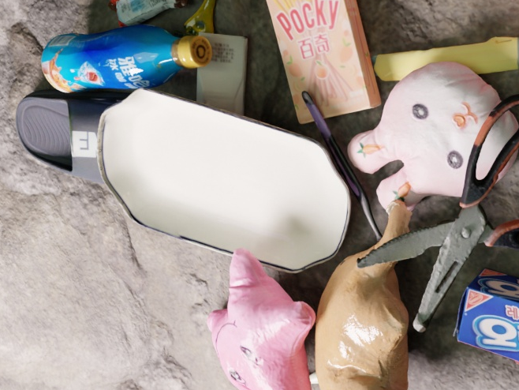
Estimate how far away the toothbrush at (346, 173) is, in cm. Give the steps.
Edge pixels: (301, 92), (381, 234)
True span parallel to the image plane ~ 15.5 cm
Apparent span = sqrt((381 - 301)**2 + (234 - 92)**2) = 163 px
Focal length ~ 720 px
Depth = focal length * true span / apparent span = 720 * 15.5 / 163 = 68.5 cm
